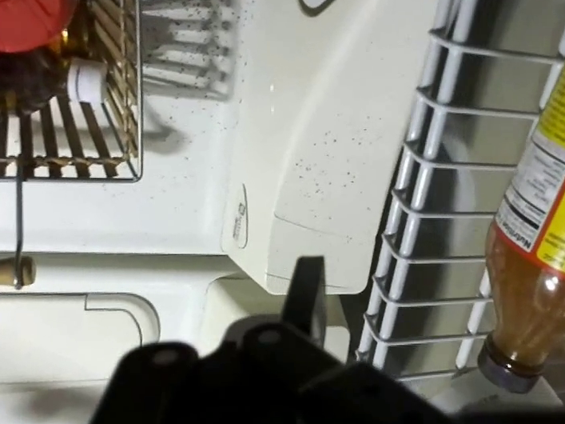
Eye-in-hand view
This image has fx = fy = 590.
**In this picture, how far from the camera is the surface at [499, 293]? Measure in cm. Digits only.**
23.4

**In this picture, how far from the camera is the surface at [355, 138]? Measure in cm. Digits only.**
48.8

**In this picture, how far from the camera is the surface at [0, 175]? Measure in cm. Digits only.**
44.1

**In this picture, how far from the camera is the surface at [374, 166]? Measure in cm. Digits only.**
51.0

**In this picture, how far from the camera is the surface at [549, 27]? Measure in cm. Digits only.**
22.6

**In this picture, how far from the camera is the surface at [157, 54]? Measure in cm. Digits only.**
51.1

